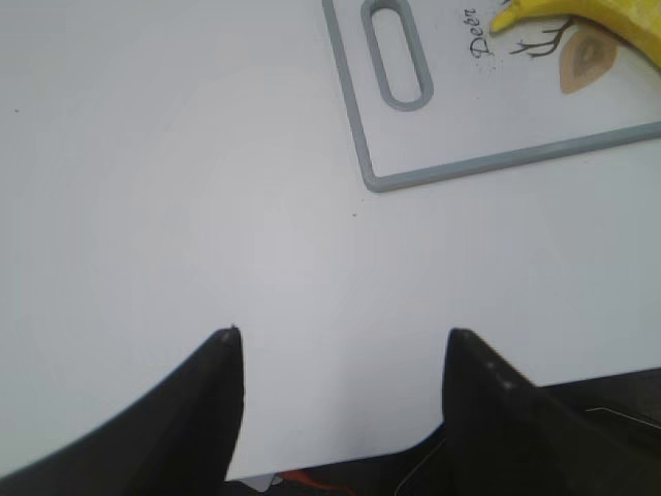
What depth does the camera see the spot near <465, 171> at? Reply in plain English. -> The estimated depth of the spot near <465, 171> from the camera is 36.4 cm.
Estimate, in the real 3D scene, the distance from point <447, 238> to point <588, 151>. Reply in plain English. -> The actual distance between point <447, 238> and point <588, 151> is close to 12.3 cm.
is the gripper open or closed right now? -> The gripper is open, with a wide gap between its fingers.
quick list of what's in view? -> cutting board, banana, white table, dark gripper fingers, cables
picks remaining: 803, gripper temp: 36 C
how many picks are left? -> There are 803 picks left.
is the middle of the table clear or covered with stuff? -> clear
